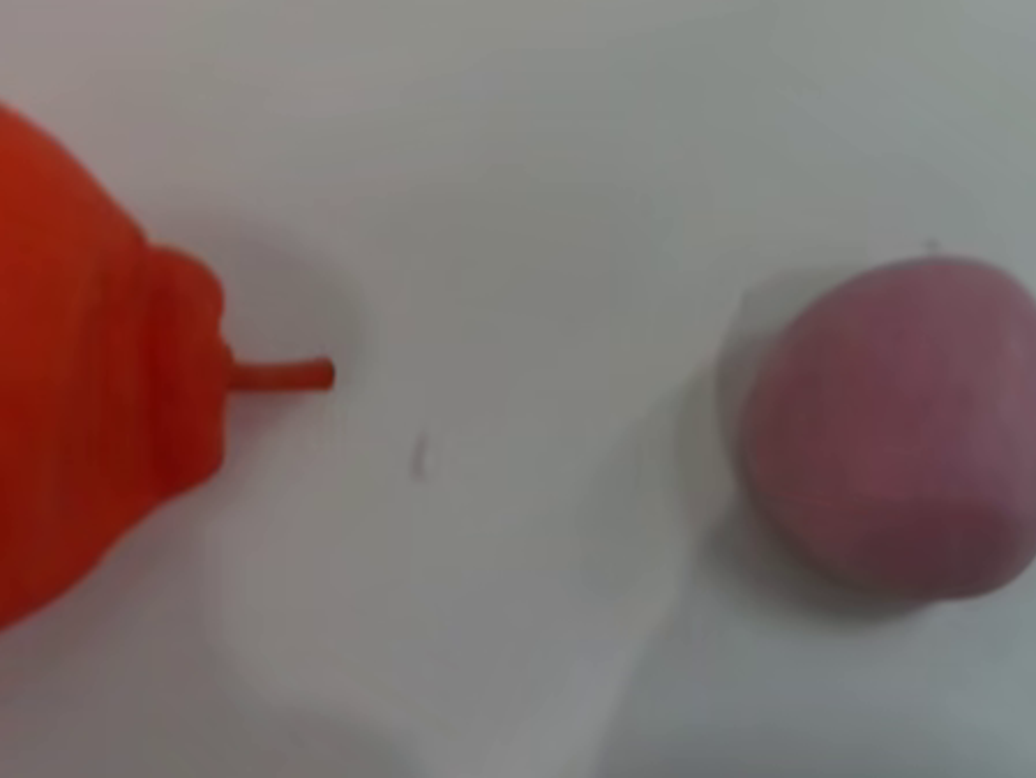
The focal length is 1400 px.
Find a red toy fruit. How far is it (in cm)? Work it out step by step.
Pixel: (903, 430)
Opposite edges: (850, 583), (983, 263)
Size in the image = sqrt((983 - 850)**2 + (583 - 263)**2) = 347 px
Real size ~ 5.8 cm
Depth = focal length * real size / size in the image = 1400 * 5.8 / 347 = 23.4 cm
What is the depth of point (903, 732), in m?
0.259
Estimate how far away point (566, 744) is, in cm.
24.2
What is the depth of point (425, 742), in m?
0.236
